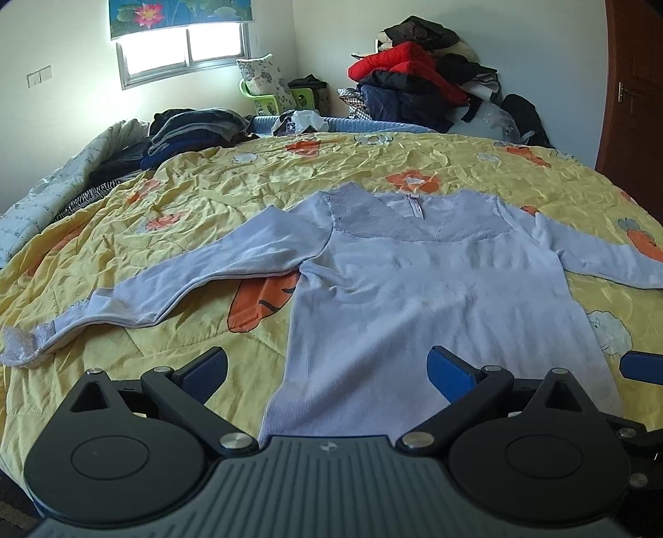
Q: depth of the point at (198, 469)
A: 4.7 centimeters
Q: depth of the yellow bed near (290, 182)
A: 50.2 centimeters
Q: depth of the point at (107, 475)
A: 3.9 centimeters
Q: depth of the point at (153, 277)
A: 33.3 centimeters
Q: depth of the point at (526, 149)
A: 69.9 centimeters
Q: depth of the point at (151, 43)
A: 146.5 centimeters
